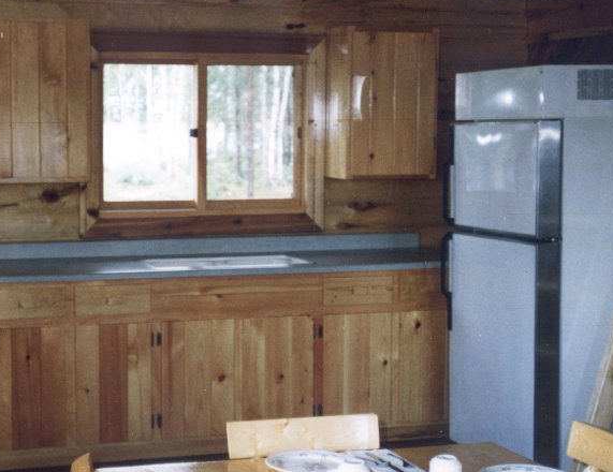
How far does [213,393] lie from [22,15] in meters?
1.91

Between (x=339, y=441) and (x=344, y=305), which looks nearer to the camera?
(x=339, y=441)

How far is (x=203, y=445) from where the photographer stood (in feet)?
17.6

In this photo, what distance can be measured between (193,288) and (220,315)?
6.9 inches

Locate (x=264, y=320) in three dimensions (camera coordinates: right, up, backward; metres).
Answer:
(-0.19, -0.37, -5.37)

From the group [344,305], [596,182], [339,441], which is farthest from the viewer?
[344,305]

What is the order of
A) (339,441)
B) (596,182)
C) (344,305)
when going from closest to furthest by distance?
(339,441)
(596,182)
(344,305)

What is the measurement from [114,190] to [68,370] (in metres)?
1.07

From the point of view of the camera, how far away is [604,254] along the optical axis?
4.68m

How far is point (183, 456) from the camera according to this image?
17.6 ft

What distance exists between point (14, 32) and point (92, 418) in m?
1.71

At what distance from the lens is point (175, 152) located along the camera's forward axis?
5.91 m

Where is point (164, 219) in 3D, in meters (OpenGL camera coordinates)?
(-0.68, 0.08, -5.85)

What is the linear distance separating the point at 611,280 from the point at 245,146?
2084mm

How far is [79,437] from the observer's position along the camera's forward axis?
5.17m

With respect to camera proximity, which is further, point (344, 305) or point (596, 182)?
point (344, 305)

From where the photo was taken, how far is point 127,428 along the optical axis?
523cm

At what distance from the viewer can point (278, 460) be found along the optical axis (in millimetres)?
2853

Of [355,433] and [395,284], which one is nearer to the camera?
[355,433]

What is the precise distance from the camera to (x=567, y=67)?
15.0 ft

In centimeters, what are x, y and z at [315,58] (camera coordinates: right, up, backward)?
(4, 88, -598)

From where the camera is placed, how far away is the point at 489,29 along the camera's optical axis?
622 cm

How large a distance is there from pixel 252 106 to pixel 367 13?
28.9 inches
